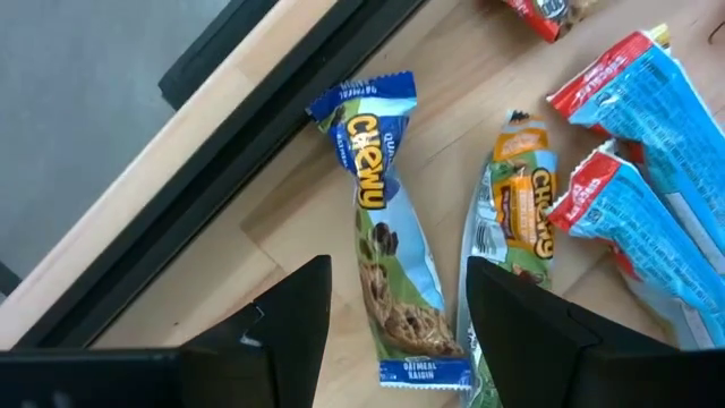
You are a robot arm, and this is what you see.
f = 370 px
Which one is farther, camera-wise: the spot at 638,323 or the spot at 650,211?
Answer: The spot at 638,323 is further.
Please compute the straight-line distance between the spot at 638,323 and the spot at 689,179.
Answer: Just about 7.0 centimetres.
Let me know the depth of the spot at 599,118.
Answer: It's roughly 13.4 centimetres from the lens.
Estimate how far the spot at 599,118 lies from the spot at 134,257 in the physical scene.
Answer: Straight line: 18.8 centimetres.
